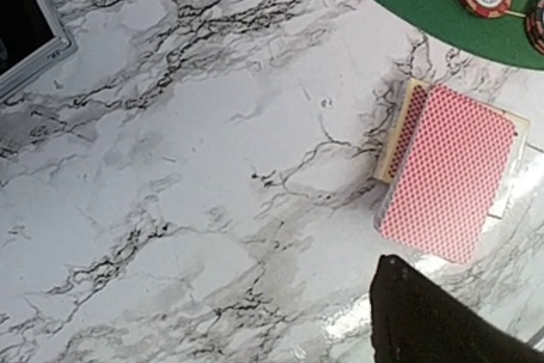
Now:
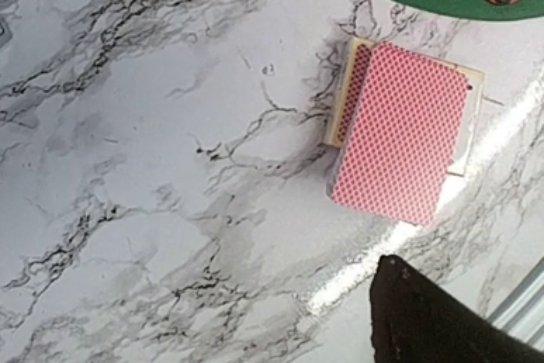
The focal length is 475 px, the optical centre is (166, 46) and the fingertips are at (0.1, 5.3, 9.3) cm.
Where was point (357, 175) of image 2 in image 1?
[404, 211]
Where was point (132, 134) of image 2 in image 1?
[191, 155]
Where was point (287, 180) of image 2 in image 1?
[335, 211]
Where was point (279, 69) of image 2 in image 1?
[336, 103]
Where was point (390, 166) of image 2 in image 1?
[436, 205]
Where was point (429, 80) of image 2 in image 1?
[479, 125]
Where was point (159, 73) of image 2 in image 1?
[221, 98]
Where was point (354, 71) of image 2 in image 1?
[409, 110]
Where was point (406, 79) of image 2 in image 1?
[458, 122]
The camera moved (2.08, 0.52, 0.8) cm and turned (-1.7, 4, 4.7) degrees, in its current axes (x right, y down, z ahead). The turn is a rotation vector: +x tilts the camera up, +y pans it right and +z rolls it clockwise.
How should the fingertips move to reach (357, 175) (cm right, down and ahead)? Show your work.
Same point in image 1: (404, 211)
Lens distortion: too large to triangulate
Depth by eye ≈ 23.5 cm
Right of the camera ≈ 10.3 cm
Down from the camera ≈ 7.0 cm
From the fingertips = (right, down, depth) - fingertips = (10.3, 7.0, 23.5) - (0.1, 5.3, 9.3) = (10.2, 1.7, 14.2) cm
Between the fingers? no
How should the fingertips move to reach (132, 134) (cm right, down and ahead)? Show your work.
Same point in image 1: (191, 155)
Lens distortion: small
With the camera's turn undone = (191, 155) rotated by (1.7, -4, -4.7) degrees = (166, 139)
Shift in x = 166 - 132 = 34 px
Pixels from centre = 166 - 166 = 0 px
Depth = (focal length · move right - pixels from centre · move ahead) / shift = (475 · 2.08 - 0 · 0.8) / 34 = (988 - 0) / 34 = 988 / 34 = 29.1 cm
Right of the camera = (x - centre x) · depth / focal length = (132 - 166) · 29.1 / 475 = -2.1 cm
Down from the camera = (y - centre y) · depth / focal length = (134 - 46) · 29.1 / 475 = 5.4 cm
From the fingertips = (right, down, depth) - fingertips = (-2.1, 5.4, 29.1) - (0.1, 5.3, 9.3) = (-2.2, 0.1, 19.8) cm
Between the fingers? no
